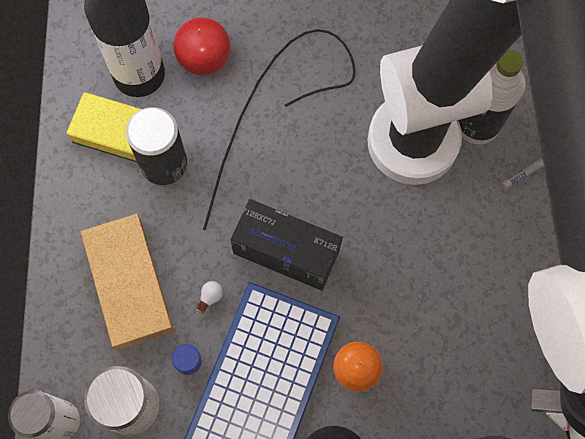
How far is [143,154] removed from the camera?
1.08 meters

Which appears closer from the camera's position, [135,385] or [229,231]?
[135,385]

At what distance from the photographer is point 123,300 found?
1.11 meters

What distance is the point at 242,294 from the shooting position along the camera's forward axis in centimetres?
114.4

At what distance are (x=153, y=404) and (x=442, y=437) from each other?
0.37 meters

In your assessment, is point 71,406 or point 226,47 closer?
point 71,406

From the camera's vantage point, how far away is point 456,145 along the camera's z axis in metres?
1.17

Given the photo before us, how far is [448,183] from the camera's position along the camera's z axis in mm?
1194

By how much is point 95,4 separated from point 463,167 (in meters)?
0.54

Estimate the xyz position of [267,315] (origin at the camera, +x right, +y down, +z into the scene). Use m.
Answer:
(-0.033, 0.126, 1.119)

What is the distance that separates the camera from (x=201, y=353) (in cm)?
112.1

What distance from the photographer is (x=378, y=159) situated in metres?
1.17

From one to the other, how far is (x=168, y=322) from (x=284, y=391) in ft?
0.57

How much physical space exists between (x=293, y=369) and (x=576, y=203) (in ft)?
1.81

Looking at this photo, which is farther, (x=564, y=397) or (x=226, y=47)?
(x=226, y=47)

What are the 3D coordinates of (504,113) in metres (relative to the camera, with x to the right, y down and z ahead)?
(0.278, -0.138, 1.117)

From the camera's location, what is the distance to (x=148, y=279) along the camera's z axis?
1115 mm
